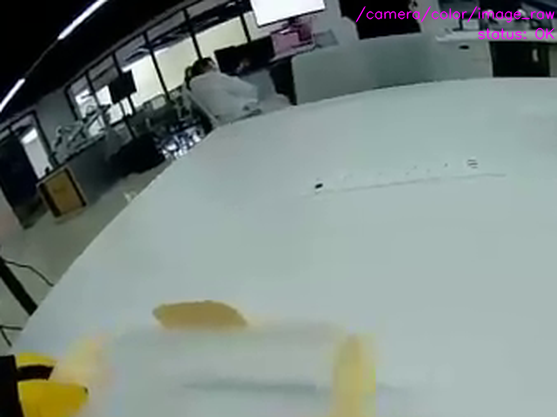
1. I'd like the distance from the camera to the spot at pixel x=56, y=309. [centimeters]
approximately 46.9 cm
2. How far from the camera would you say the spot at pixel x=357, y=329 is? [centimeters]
approximately 24.4 cm
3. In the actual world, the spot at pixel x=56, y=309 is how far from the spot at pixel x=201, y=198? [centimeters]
approximately 31.8 cm
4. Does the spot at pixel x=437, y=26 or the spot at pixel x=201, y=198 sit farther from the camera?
the spot at pixel x=437, y=26
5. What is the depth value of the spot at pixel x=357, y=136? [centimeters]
approximately 62.3 cm
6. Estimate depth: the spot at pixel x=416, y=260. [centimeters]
approximately 28.4 cm
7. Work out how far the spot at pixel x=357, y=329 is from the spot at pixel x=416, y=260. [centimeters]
approximately 8.7 cm
